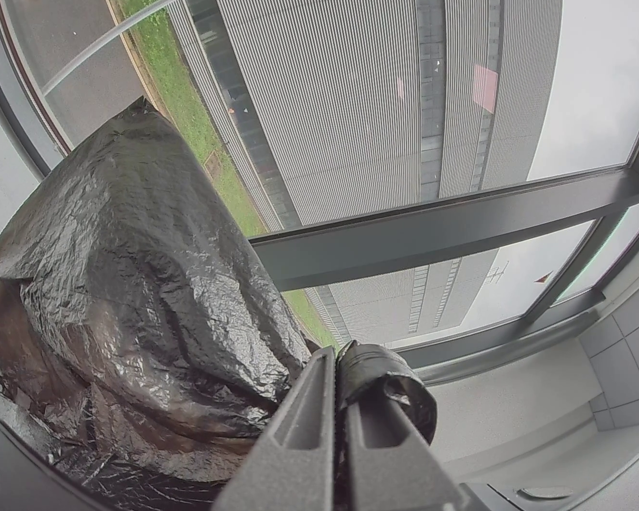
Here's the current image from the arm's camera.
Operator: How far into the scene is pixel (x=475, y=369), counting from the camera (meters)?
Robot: Estimated at 1.678 meters.
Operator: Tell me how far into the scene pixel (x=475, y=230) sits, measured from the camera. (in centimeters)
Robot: Its depth is about 69.4 centimeters.
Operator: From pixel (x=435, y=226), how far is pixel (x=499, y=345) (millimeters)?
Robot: The distance is about 1519 millimeters.
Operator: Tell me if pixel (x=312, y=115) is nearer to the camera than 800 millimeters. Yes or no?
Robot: yes
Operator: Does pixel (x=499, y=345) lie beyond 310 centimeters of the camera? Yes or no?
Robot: no
